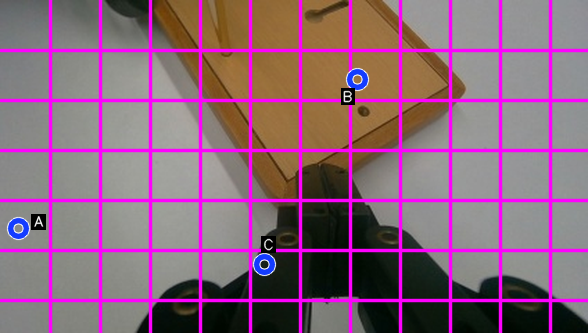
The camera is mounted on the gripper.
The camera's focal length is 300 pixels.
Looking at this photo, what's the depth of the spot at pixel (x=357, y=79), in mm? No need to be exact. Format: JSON {"value_mm": 168}
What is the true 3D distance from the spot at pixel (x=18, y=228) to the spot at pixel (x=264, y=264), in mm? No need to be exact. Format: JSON {"value_mm": 145}
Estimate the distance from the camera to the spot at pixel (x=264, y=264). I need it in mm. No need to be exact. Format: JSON {"value_mm": 62}
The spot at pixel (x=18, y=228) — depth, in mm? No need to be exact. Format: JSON {"value_mm": 139}
